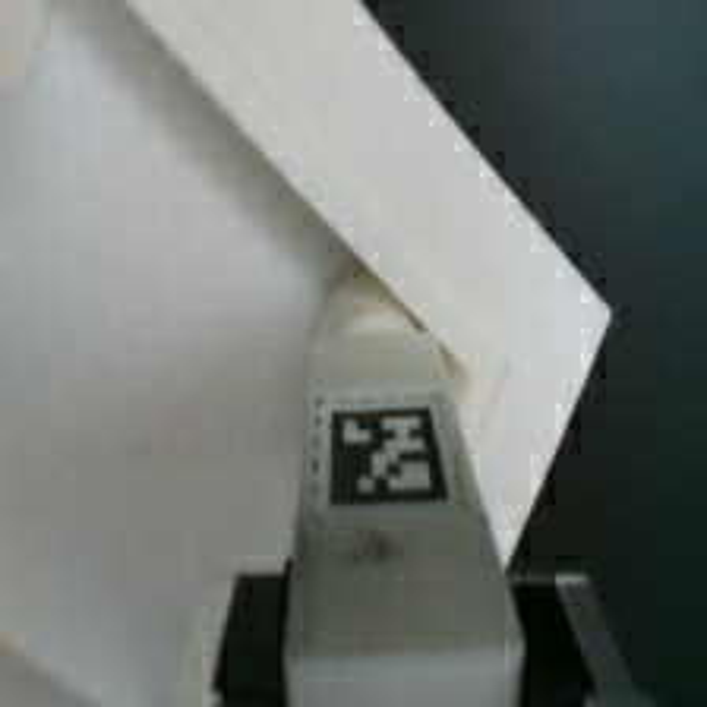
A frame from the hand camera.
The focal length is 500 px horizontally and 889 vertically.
Query: How much distance separates the camera from point <203, 269>?
Result: 5.7 in.
Query: Which is farther out, the leg at <370, 307> or point <361, 408>?
Result: The leg at <370, 307>.
Query: How much distance separates the camera from point <244, 386>?
Result: 6.0 in.
Query: Depth check: which is nearer the camera, point <626, 181> or point <380, 263>?
Result: Point <380, 263>.
Query: Report the depth value at point <209, 241>.
Result: 5.7 in.
Query: please estimate depth for point <156, 440>
Result: 6.1 in.
Query: Distance between the leg at <370, 307> and point <156, 440> please
Result: 2.9 in.
